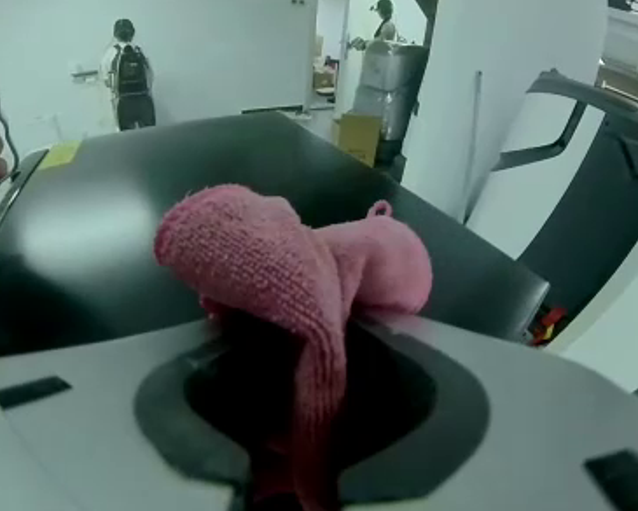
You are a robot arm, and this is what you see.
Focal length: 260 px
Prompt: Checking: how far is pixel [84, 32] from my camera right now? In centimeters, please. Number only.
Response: 151.6

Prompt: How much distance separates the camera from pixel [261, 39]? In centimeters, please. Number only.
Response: 251.0

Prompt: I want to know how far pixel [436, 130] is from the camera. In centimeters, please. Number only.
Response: 97.1

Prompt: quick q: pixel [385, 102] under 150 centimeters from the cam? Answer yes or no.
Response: no

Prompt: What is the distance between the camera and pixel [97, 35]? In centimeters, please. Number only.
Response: 161.3

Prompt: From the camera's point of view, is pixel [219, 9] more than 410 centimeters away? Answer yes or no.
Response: no

